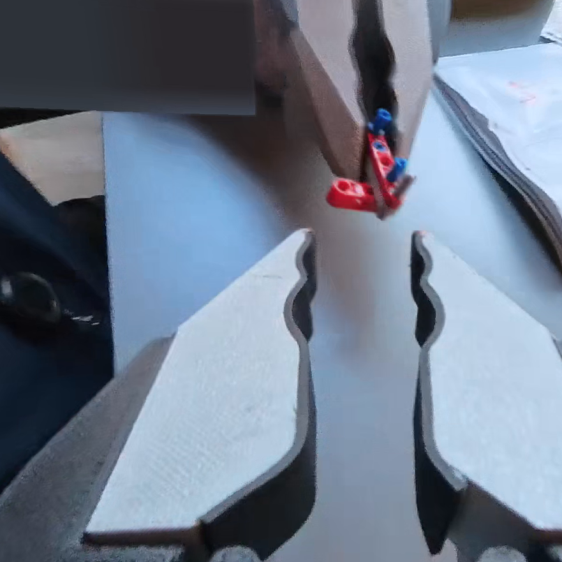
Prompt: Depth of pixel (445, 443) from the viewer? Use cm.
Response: about 7.1 cm

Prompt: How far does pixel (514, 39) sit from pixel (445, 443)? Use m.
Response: about 0.381 m

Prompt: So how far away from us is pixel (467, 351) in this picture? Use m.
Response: about 0.088 m

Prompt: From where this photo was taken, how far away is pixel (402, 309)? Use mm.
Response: about 230 mm

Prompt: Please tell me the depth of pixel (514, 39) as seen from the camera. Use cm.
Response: about 35.7 cm

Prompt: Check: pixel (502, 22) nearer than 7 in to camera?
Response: no

